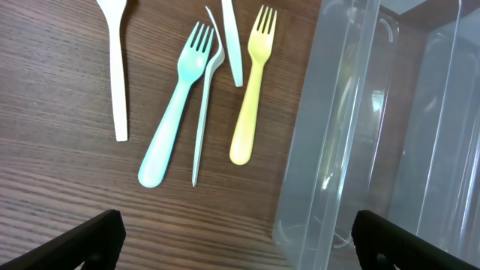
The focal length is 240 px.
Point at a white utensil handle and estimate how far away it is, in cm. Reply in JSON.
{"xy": [117, 76], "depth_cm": 21.5}
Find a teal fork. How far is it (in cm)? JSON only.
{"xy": [193, 56], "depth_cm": 23.1}
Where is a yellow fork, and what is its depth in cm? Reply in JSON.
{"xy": [260, 42], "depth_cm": 25.0}
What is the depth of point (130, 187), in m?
0.222
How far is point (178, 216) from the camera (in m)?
0.234
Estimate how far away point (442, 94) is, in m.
0.323
